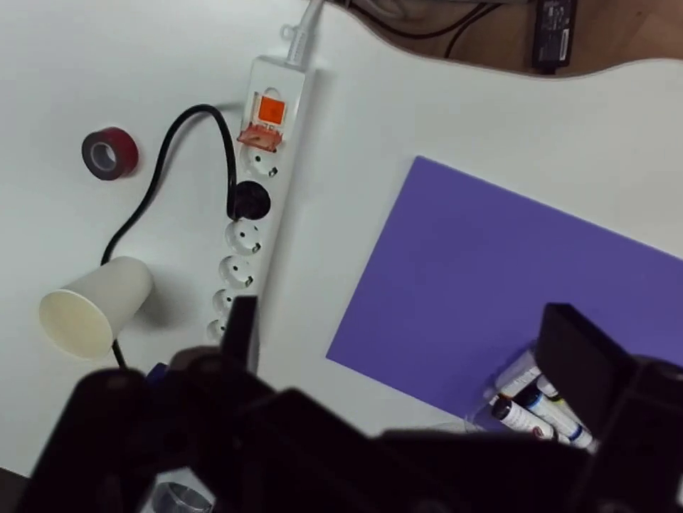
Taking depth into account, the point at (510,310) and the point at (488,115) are 19.3 cm apart.
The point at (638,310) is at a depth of 50.1 cm.
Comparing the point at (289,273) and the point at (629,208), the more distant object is the point at (289,273).
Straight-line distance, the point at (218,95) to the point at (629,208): 37.7 cm.
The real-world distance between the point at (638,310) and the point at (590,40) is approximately 72.8 cm.
